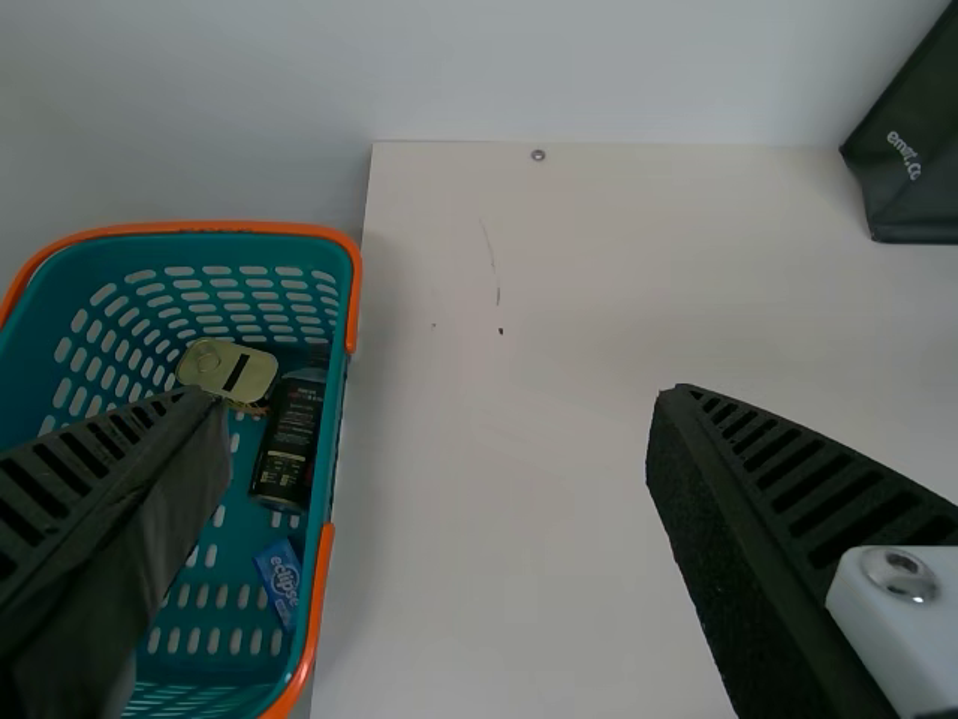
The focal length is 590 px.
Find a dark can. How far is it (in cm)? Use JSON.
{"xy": [280, 486], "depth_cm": 51.7}
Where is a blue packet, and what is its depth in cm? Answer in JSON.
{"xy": [277, 565], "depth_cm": 52.5}
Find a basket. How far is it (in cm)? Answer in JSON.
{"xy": [101, 313], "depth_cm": 51.7}
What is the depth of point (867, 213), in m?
0.547
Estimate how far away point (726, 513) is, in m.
0.082
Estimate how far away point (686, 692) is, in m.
0.380
